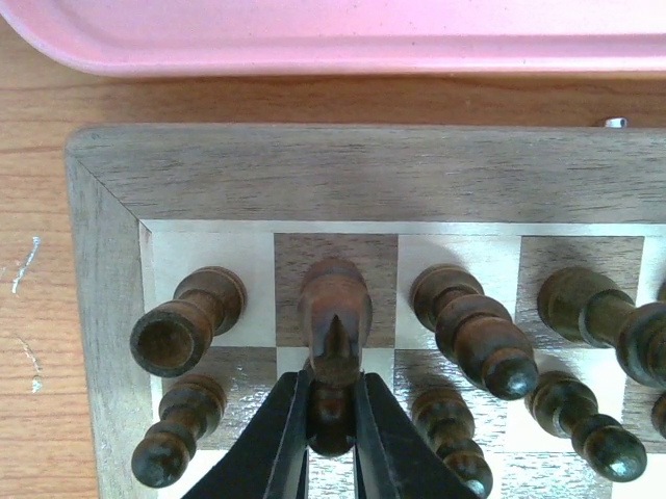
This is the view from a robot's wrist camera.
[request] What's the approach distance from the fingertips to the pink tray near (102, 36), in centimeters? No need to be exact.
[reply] 6
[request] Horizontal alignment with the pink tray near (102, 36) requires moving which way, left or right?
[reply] left
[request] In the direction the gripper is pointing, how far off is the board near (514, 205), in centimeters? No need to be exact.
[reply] 2
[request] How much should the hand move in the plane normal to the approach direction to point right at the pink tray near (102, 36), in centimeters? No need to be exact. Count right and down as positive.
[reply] [-7, -8]
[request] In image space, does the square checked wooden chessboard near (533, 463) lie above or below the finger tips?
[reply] Below
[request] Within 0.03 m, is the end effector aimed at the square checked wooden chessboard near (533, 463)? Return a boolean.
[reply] False
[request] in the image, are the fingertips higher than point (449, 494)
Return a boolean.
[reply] True
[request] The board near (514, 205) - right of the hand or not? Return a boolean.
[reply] True
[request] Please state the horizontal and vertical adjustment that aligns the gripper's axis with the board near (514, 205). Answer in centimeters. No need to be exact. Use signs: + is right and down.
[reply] [4, -4]
